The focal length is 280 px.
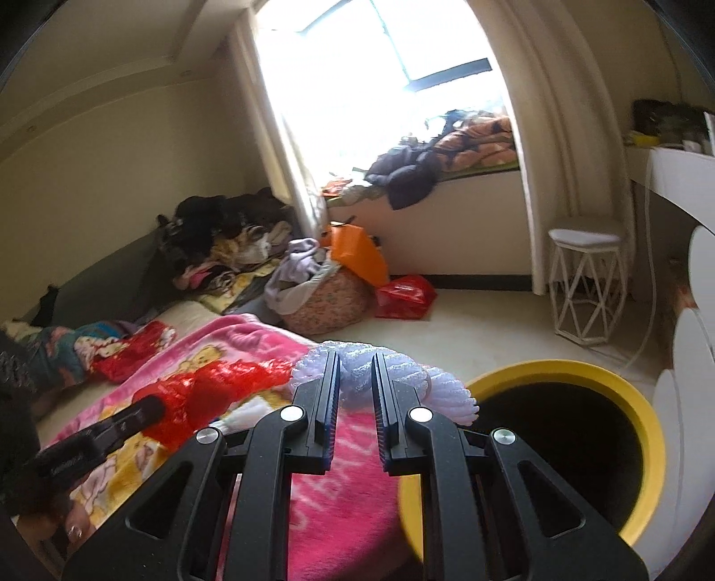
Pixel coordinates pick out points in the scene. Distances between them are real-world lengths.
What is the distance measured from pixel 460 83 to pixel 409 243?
1310 mm

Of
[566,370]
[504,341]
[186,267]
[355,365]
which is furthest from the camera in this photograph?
[186,267]

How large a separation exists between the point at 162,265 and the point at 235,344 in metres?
1.722

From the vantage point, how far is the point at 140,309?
1629 millimetres

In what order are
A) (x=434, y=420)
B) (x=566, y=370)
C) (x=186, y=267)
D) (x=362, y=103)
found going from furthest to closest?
(x=362, y=103) > (x=186, y=267) > (x=566, y=370) > (x=434, y=420)

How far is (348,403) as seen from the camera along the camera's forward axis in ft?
0.391

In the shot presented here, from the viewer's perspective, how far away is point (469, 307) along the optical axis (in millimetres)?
1374

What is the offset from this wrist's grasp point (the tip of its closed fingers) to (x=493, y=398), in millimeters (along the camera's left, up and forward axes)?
(-156, -84, 142)

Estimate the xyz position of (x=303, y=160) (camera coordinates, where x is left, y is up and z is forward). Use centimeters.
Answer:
(37.3, 94.6, 175.7)

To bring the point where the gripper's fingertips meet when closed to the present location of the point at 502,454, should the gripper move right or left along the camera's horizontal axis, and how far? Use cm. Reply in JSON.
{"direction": "right", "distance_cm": 4.1}

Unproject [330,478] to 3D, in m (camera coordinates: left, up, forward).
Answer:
(0.028, -0.203, 0.250)

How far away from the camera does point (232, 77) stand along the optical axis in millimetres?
1857

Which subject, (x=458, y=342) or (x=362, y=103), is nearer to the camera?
(x=458, y=342)

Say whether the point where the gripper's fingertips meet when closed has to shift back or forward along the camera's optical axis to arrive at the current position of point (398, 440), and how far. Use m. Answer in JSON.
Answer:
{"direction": "back", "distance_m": 0.058}

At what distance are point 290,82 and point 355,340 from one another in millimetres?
2009

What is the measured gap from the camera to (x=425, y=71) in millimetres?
1538

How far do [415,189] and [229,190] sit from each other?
1.928 meters

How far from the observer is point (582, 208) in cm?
83.6

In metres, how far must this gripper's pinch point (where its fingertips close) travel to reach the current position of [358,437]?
0.218

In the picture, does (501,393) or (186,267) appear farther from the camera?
(186,267)

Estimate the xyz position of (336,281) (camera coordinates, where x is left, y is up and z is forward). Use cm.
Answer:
(11.1, 6.9, 152.5)

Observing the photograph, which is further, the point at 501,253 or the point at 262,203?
the point at 262,203

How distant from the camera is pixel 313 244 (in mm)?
1658

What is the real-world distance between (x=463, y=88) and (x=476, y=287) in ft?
4.782

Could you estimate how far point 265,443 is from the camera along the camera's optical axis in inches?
2.62

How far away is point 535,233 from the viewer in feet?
2.982

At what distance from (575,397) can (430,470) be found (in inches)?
11.63
